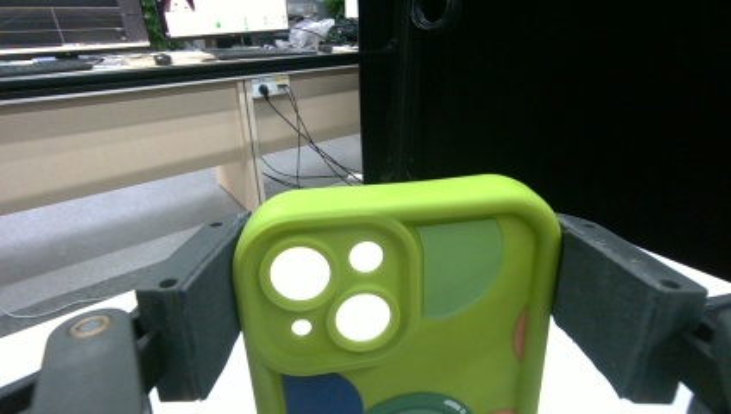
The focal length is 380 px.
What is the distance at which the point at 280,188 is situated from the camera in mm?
2063

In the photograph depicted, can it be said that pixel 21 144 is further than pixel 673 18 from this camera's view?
Yes

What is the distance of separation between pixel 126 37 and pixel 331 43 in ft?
2.969

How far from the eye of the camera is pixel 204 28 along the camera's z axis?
1.684 meters

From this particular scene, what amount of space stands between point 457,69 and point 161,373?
1369 millimetres

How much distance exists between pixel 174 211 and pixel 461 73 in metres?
1.572

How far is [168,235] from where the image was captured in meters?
1.751

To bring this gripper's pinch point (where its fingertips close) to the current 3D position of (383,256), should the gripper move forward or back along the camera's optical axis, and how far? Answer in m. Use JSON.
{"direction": "back", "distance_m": 0.028}

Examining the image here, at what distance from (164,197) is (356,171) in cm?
109.3

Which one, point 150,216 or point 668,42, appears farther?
point 150,216

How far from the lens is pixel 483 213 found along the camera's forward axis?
86 mm

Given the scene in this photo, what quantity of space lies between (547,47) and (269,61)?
79.9 centimetres

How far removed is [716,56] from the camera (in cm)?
77.7

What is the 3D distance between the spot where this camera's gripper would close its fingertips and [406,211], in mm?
30

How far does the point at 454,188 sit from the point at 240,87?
1.614 meters

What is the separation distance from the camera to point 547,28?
103.1 cm

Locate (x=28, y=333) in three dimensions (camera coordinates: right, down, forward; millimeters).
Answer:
(-337, 127, 373)

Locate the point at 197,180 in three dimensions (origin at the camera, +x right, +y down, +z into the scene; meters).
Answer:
(-1.030, -0.169, 2.299)

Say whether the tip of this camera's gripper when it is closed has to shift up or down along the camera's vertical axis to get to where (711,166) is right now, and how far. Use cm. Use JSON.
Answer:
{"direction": "up", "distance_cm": 9.9}

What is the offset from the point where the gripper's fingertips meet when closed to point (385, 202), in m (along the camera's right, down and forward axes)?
(-0.005, -0.009, -0.029)

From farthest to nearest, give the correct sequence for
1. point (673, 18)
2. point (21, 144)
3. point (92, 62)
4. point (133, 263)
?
point (133, 263) > point (92, 62) > point (21, 144) > point (673, 18)

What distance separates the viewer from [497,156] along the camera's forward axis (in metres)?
1.283

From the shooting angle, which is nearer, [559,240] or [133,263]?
[559,240]

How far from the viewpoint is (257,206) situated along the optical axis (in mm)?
1838

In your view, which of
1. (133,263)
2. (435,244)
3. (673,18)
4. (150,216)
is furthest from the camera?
(150,216)

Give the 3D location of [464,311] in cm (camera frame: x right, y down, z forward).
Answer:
(2.5, 2.6, 9.2)

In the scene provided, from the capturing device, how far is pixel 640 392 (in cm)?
7.1
